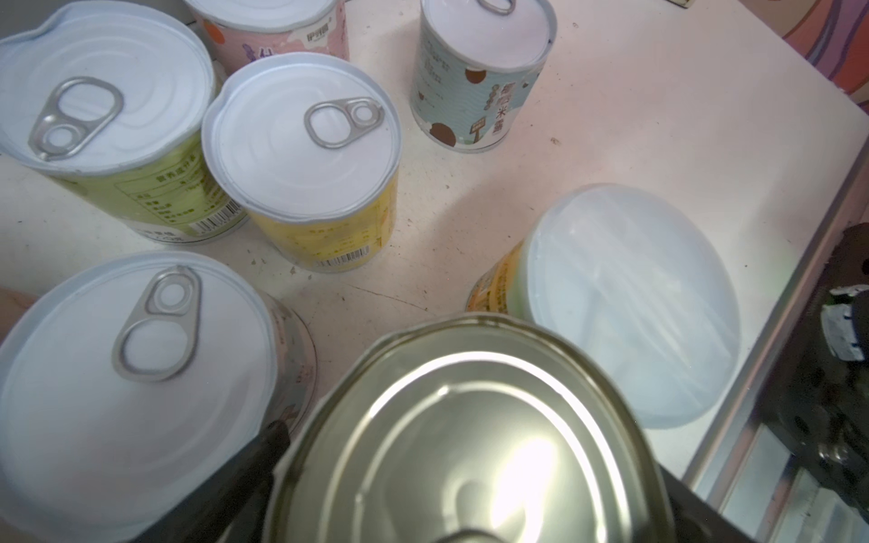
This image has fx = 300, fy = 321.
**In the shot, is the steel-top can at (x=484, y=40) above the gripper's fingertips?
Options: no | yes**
yes

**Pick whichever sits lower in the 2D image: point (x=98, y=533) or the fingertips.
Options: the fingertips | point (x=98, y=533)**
point (x=98, y=533)

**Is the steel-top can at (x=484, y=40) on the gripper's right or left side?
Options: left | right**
right

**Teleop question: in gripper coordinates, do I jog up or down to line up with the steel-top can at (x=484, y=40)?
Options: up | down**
up

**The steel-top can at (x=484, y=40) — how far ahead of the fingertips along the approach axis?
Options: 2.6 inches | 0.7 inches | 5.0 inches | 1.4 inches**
5.0 inches

